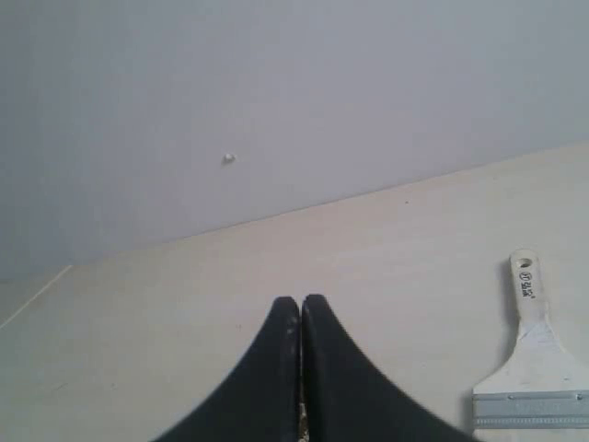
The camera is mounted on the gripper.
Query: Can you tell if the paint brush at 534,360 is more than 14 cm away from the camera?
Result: Yes
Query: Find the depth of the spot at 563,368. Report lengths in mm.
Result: About 305 mm
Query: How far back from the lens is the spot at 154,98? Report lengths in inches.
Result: About 29.6 in
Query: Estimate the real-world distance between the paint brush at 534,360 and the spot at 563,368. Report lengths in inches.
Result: About 0.7 in
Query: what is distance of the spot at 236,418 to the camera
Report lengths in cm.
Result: About 6.7 cm
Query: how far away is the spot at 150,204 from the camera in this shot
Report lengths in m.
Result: About 0.888 m
